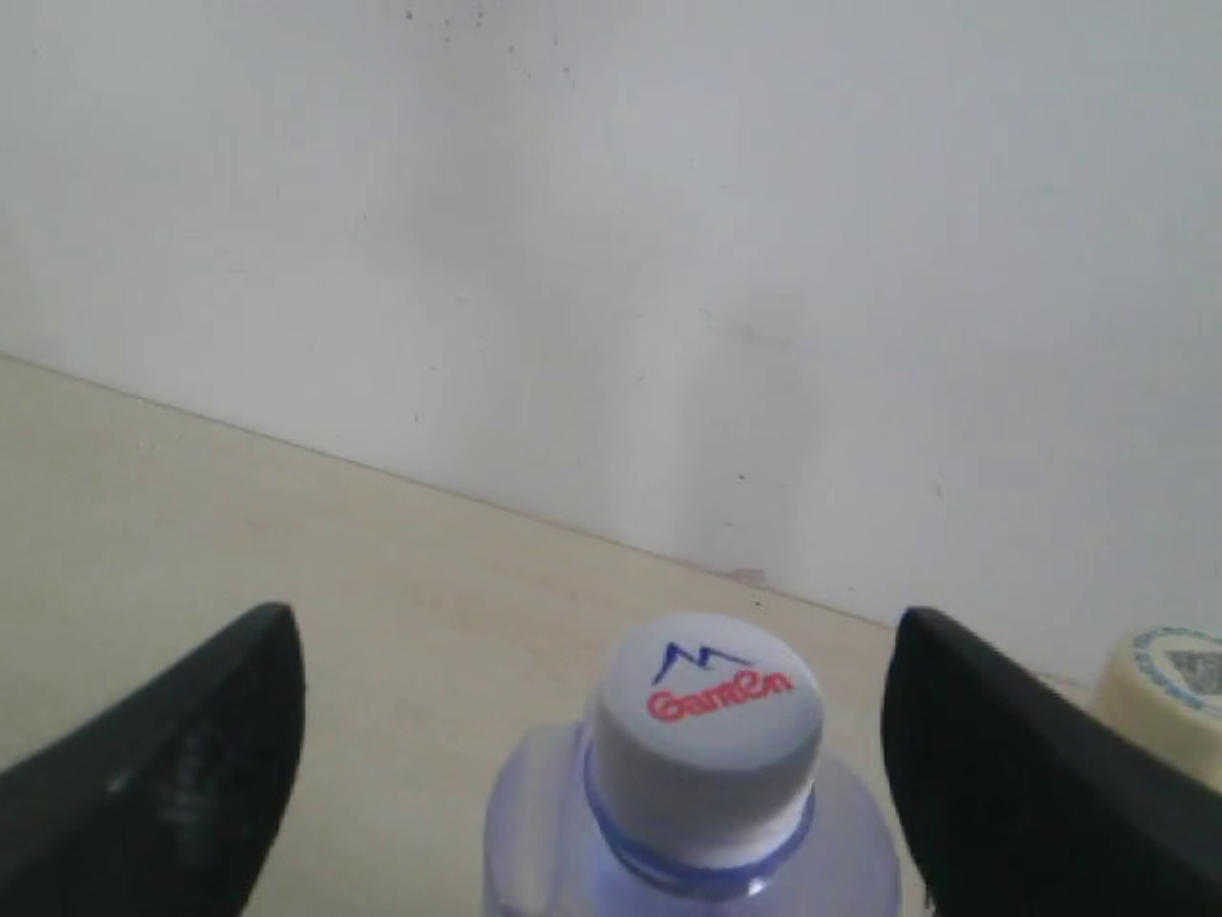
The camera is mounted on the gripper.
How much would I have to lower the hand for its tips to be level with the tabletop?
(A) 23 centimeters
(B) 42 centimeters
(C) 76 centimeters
A
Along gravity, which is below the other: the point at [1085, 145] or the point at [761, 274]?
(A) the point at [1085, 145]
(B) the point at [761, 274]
B
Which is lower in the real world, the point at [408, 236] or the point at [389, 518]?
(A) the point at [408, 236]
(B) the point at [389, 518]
B
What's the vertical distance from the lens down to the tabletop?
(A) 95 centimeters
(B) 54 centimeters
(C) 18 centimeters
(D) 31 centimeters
D
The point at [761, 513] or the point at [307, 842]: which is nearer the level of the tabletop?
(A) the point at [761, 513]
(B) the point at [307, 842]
B
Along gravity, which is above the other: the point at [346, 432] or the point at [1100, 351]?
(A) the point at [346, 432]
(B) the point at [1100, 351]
B
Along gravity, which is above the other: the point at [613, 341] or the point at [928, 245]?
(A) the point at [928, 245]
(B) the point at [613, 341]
A
